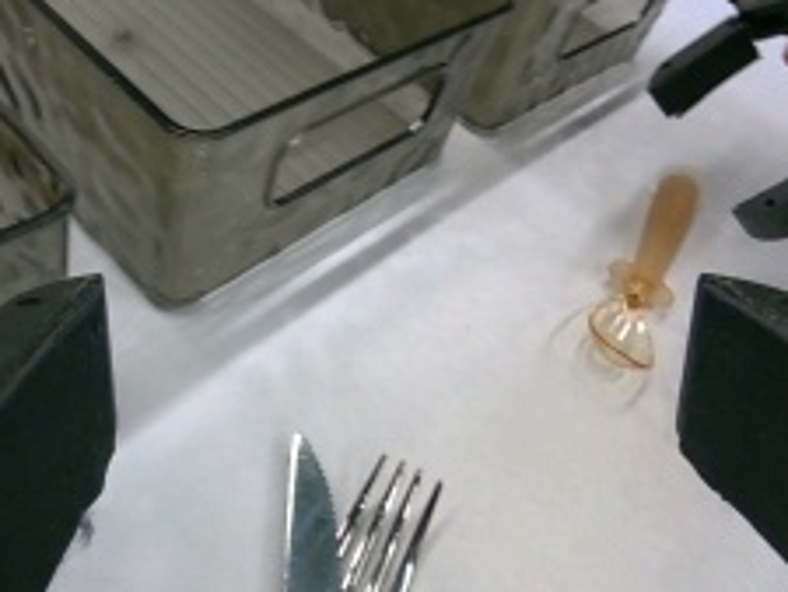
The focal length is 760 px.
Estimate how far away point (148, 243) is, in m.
0.230
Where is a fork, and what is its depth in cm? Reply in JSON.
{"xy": [379, 551], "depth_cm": 21.1}
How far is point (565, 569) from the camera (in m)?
0.221
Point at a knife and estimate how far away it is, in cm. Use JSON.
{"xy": [309, 544], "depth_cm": 20.3}
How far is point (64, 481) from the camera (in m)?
0.083
